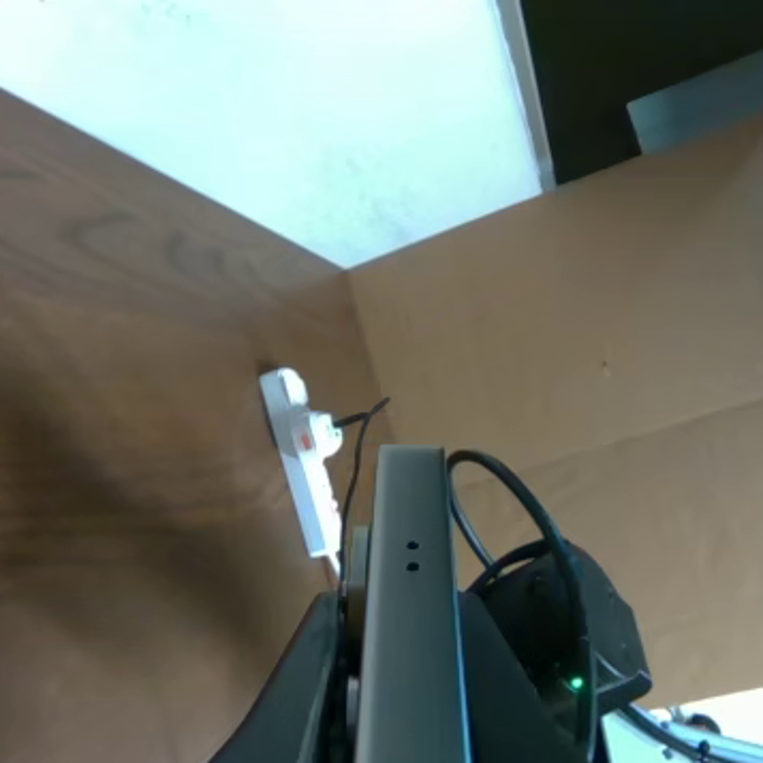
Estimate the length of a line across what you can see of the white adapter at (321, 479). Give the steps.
Actual span ≈ 20.1 cm
Edge pixels: (288, 368), (339, 540)
Span in pixels = √((339 - 288)² + (540 - 368)²) = 179 px
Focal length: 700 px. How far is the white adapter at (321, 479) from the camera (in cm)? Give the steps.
Distance from the camera = focal length · actual span / span in pixels = 700 · 20.1 / 179 = 78.6 cm
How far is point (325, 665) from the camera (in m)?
0.072
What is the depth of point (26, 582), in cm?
39.8
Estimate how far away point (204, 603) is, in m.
0.548
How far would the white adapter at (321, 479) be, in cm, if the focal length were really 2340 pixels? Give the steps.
Distance from the camera = focal length · actual span / span in pixels = 2340 · 20.1 / 179 = 262.8 cm
